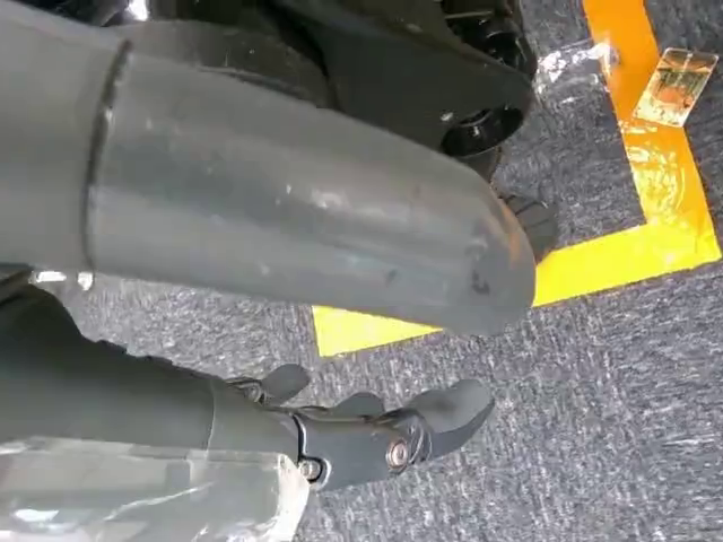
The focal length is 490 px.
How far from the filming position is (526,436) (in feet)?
1.846

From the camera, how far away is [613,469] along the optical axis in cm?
51.7

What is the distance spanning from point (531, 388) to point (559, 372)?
3.8 centimetres

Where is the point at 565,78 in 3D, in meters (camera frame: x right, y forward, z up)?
(0.247, 0.589, 0.233)

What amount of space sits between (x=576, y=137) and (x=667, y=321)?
0.232 meters

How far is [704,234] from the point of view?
0.505 meters

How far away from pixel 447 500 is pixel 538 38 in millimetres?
589

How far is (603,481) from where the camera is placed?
519mm

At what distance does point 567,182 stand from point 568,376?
0.226 metres

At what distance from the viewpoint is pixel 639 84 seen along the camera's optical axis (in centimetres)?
55.2

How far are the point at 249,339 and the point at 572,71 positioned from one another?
1.931ft

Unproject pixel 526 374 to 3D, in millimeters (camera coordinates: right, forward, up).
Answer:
(194, 572, -122)

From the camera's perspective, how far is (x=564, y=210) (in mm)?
575

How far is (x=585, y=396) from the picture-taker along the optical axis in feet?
1.768

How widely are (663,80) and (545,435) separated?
420 mm

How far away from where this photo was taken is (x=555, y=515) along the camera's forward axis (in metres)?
0.537

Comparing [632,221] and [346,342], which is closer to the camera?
[632,221]

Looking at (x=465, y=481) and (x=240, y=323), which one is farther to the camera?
(x=240, y=323)

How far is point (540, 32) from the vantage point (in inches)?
24.22

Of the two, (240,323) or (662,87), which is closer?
(662,87)

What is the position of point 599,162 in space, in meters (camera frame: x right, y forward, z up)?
(0.275, 0.562, 0.126)
